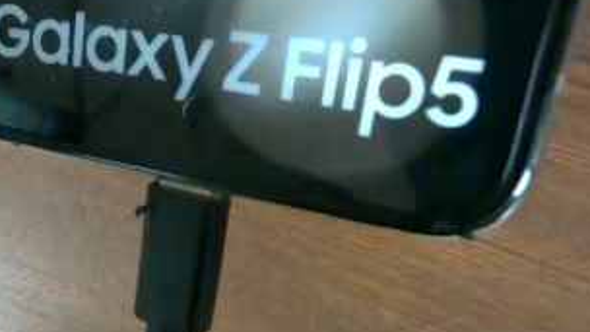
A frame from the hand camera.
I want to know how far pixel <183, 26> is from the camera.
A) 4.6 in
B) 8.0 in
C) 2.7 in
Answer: C
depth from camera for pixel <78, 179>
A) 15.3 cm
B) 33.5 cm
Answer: B
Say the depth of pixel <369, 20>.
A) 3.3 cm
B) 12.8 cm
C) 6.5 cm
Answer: C
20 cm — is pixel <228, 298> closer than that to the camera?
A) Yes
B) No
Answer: B
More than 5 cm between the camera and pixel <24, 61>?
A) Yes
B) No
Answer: A
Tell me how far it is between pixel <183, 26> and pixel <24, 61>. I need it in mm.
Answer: 21 mm.
